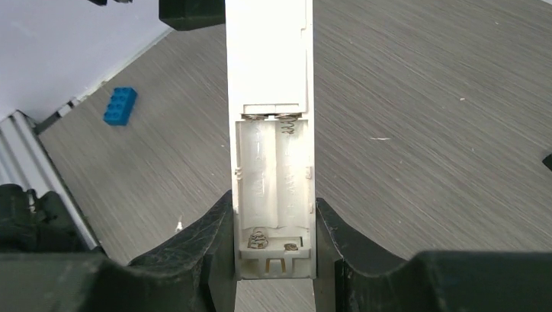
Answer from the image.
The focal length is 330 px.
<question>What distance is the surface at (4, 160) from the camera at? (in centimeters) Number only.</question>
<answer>56.2</answer>
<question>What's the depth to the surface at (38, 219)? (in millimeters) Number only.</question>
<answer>478</answer>
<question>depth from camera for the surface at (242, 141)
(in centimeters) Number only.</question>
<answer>12.3</answer>
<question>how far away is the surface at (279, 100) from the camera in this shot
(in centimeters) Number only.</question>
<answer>11.5</answer>
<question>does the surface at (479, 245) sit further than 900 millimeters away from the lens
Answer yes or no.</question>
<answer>No.</answer>
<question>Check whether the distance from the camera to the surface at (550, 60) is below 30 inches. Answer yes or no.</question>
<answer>Yes.</answer>
